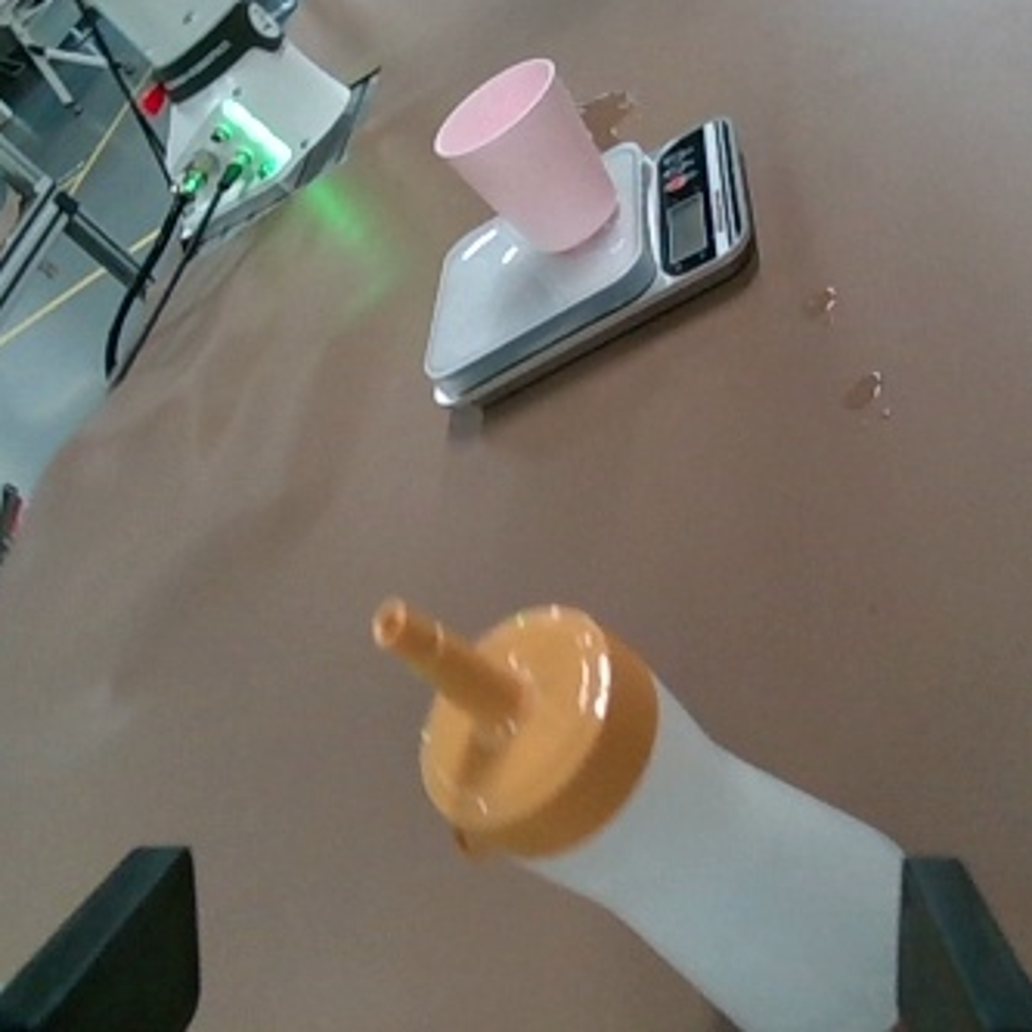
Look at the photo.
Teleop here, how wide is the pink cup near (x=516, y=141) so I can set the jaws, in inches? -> I'd say 2.6in.
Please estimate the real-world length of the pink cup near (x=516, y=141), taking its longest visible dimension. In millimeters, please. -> My estimate is 100mm.
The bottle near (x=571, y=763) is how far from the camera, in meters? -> About 0.237m.
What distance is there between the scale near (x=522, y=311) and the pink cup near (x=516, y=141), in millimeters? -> That's roughly 94mm.
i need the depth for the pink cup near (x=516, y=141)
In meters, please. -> The depth is 0.604m.
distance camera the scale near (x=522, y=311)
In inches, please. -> It's roughly 25.7in from the lens.
